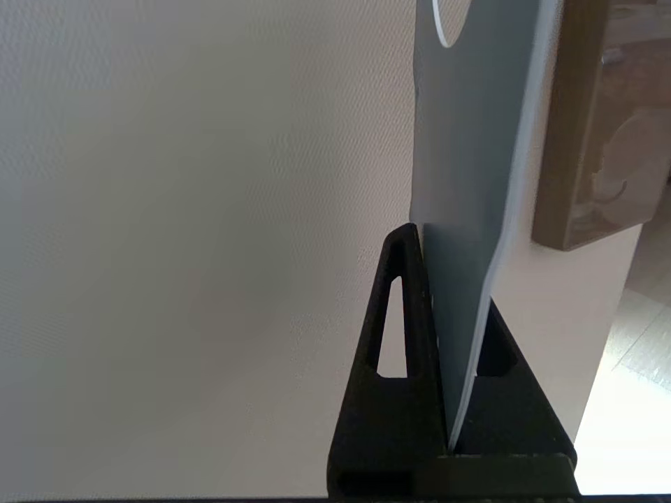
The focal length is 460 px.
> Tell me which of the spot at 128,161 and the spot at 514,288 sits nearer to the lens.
The spot at 128,161
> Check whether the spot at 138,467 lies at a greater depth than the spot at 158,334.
Yes
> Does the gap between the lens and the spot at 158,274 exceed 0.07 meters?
Yes
